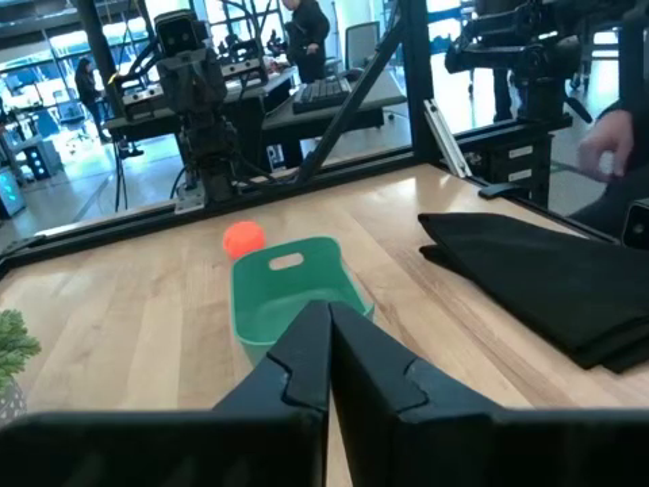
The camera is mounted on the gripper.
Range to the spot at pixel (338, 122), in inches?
27.9 inches.
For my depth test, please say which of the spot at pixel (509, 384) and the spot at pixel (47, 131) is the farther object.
The spot at pixel (47, 131).
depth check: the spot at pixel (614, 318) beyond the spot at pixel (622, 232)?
No.
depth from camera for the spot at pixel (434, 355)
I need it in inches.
13.1 inches.
